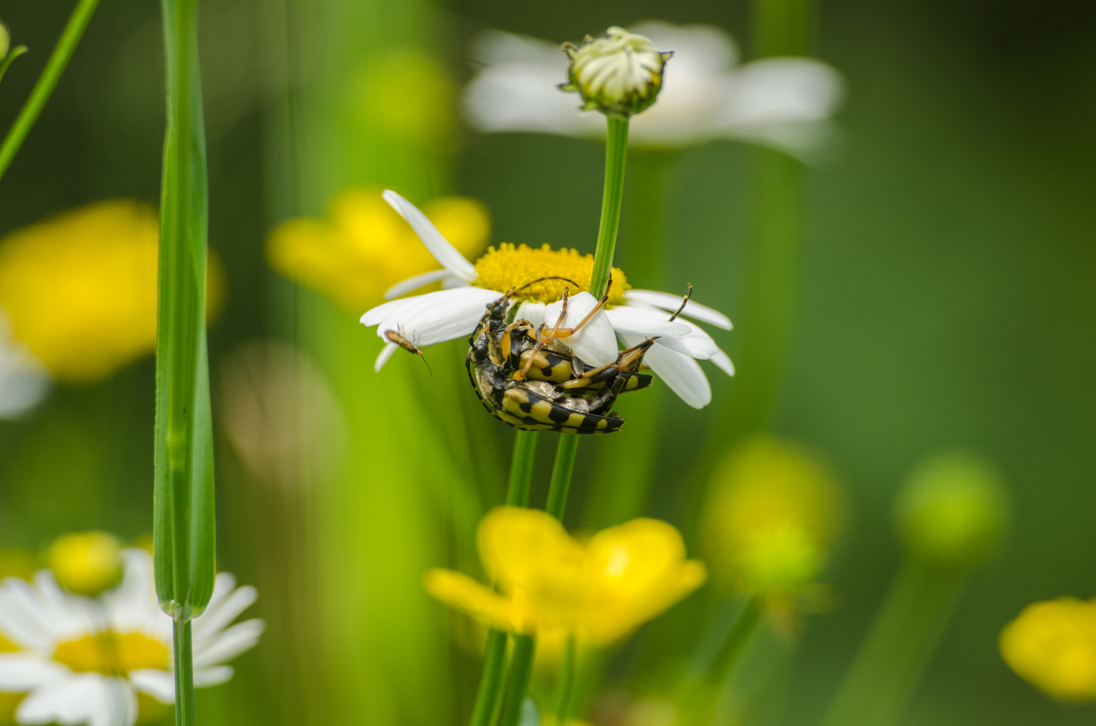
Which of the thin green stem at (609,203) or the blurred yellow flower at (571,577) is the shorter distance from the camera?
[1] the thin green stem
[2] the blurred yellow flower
[1] the thin green stem
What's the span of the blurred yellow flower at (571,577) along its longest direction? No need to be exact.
3 cm
